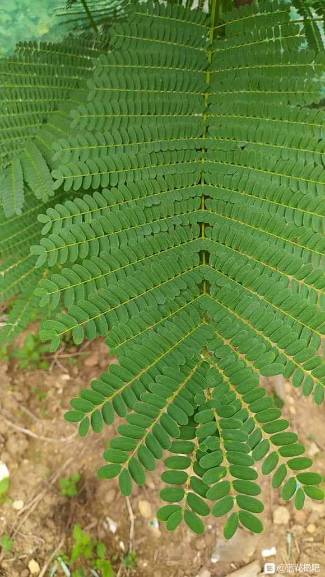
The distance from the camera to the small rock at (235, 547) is 41.9 centimetres.
